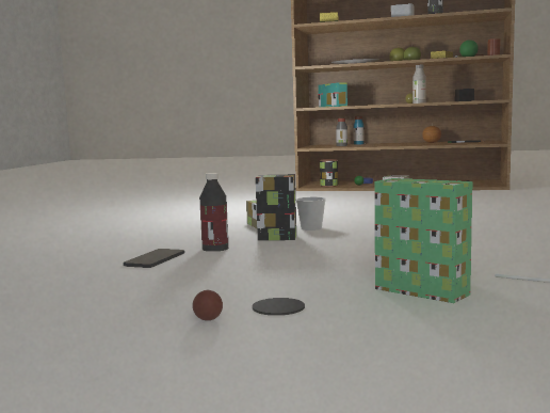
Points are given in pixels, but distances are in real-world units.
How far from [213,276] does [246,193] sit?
53.14 inches

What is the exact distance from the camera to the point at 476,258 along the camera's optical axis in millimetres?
1376

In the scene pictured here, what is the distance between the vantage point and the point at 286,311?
1.040 m

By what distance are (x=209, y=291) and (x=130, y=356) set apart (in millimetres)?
181

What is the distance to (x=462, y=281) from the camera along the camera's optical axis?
3.552ft

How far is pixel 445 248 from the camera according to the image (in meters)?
1.065

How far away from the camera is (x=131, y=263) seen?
140.2 cm

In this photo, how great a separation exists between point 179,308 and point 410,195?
433 mm

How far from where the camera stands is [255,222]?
1823mm

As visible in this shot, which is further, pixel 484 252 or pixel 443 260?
pixel 484 252

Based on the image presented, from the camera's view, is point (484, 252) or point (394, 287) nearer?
point (394, 287)

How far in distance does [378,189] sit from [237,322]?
34.5 centimetres

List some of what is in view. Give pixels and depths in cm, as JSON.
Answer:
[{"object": "cup", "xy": [310, 212], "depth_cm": 175.1}, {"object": "phone", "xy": [154, 257], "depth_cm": 144.9}, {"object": "bottle", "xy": [213, 216], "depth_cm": 152.1}, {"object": "coaster", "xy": [278, 306], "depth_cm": 106.5}]

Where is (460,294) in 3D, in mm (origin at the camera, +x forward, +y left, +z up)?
(1083, -309, -146)

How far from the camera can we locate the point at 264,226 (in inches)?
64.55

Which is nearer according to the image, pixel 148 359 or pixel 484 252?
pixel 148 359

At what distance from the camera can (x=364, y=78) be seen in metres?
2.790

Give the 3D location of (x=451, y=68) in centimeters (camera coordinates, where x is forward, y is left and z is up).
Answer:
(270.1, -72.3, 56.4)
